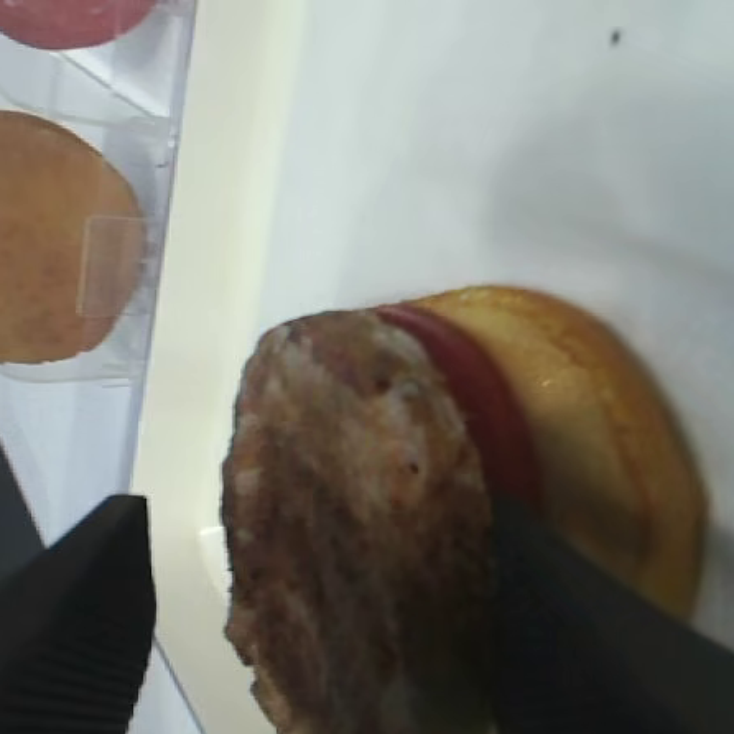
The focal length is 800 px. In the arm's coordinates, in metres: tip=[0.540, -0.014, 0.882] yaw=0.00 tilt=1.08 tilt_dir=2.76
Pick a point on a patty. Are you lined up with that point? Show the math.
Patty: at (357, 509)
Spot straight below the gripper: (338, 531)
Gap right in the image: about 0.004 m
Gap up in the image: about 0.004 m
Image right, in the arm's axes = (cos(yaw), sin(yaw)) = (cos(0.00), sin(0.00)) = (1.000, 0.000)
Image up, in the arm's axes = (-sin(yaw), cos(yaw)) = (0.000, 1.000)
Move = gap right * image right + gap up * image up = 0.004 * (1.000, 0.000) + 0.004 * (0.000, 1.000) = (0.004, 0.004) m
New position = tip + move = (0.540, -0.014) + (0.004, 0.004) = (0.544, -0.010) m
Distance to move = sqrt(0.004^2 + 0.004^2) = 0.006 m
Lined up (within 0.02 m)? 0.006 < 0.02, so yes
